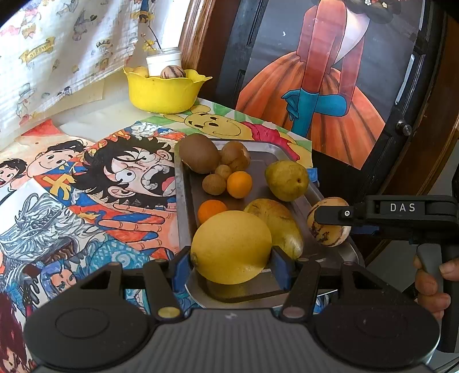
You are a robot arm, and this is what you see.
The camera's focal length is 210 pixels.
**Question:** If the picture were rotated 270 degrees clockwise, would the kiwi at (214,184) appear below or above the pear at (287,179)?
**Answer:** below

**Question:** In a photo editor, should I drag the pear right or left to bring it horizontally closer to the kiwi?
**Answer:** left

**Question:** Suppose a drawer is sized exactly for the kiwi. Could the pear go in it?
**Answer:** no

